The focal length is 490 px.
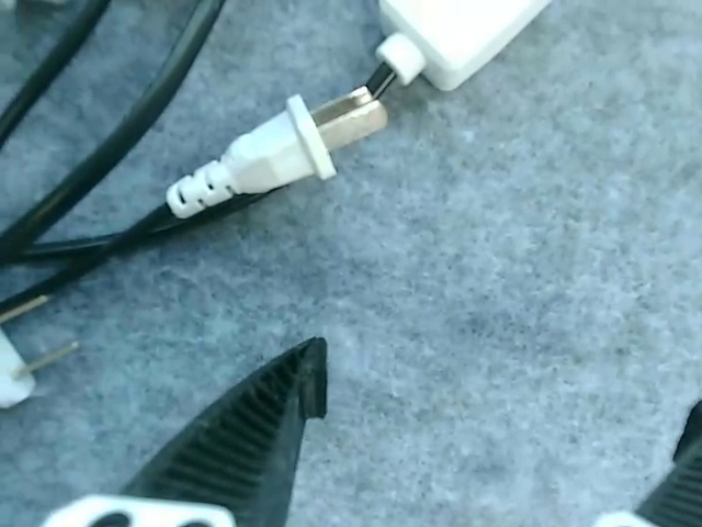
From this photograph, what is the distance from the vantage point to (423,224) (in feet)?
0.43

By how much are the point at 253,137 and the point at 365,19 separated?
0.173 ft

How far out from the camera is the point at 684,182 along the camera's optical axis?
0.14 m

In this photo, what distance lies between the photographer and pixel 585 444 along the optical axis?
13.3 centimetres

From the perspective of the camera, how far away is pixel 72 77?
12.7 centimetres

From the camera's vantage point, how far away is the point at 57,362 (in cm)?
12.1

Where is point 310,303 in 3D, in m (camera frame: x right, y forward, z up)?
(-0.013, 0.127, -0.010)

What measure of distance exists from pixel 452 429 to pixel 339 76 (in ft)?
0.32

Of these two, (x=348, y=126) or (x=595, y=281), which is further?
(x=595, y=281)

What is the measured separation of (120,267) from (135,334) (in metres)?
0.02

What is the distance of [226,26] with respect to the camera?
130 mm

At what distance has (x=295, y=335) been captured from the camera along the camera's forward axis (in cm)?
12.6

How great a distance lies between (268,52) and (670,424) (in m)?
0.15

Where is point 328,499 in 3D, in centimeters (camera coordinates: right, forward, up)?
(-0.9, 12.5, -5.9)

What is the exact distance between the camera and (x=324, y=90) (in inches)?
5.16

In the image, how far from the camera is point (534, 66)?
0.446 feet

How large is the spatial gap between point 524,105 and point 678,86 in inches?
1.80

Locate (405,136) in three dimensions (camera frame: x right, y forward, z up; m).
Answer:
(0.011, 0.132, 0.034)

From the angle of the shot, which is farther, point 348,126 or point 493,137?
point 493,137

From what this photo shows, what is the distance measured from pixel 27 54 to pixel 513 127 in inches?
5.05
